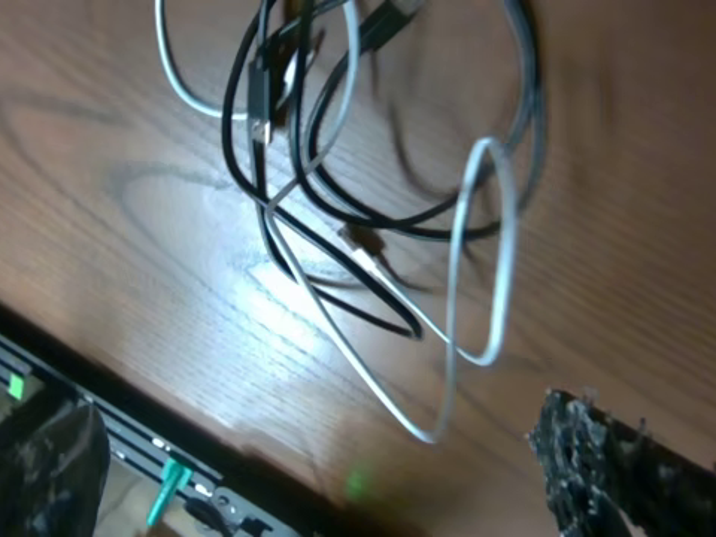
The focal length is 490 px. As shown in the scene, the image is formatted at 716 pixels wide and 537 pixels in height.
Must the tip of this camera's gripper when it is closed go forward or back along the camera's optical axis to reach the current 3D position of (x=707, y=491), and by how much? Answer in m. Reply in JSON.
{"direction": "back", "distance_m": 0.031}

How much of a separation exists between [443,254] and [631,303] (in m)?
0.10

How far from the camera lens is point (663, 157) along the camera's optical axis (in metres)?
0.23

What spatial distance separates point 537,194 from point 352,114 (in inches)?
3.96

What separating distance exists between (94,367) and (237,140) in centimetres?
23.7

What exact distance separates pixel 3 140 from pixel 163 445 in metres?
0.25

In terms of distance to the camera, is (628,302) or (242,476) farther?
(242,476)

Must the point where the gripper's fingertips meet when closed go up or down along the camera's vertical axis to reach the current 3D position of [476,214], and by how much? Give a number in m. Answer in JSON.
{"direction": "up", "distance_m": 0.063}

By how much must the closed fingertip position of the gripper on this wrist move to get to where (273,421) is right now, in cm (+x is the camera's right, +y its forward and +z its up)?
(-5.3, 26.0, -7.9)

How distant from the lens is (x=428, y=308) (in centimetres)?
28.8

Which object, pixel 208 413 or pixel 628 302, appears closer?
pixel 628 302

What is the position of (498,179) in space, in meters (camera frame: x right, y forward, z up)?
(0.069, 0.249, 0.044)

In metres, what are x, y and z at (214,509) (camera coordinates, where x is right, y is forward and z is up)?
(-0.113, 0.368, -0.188)

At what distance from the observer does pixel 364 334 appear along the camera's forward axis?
1.000 ft

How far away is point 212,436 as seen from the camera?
1.240 feet

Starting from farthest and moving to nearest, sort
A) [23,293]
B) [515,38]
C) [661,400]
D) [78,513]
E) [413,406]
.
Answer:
[23,293] → [413,406] → [661,400] → [515,38] → [78,513]

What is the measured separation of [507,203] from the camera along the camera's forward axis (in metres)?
0.25

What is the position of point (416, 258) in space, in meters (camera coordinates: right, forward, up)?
(0.032, 0.276, 0.005)

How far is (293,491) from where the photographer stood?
15.10 inches

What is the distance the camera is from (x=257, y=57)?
238 millimetres

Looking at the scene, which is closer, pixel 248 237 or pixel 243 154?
pixel 243 154

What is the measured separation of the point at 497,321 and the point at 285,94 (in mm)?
170

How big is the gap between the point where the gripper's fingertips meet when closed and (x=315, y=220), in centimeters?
19.4

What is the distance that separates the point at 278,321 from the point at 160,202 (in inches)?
4.22

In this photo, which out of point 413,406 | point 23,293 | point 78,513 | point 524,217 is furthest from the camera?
point 23,293

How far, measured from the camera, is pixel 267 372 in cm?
33.5

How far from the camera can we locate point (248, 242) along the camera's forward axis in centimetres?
29.4
